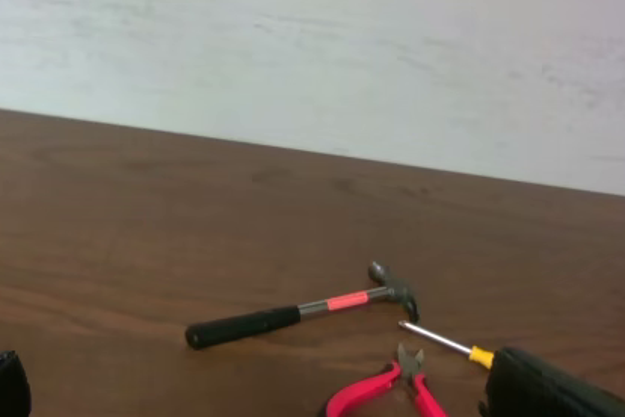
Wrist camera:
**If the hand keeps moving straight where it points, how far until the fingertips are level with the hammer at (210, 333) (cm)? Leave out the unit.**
18.8

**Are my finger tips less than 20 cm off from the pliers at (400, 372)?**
no

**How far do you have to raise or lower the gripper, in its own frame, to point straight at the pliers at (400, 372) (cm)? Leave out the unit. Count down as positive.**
15.3

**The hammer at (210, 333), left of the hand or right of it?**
left

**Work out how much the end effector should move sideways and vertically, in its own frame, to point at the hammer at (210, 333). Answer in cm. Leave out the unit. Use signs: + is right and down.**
(-2.6, 13.7)

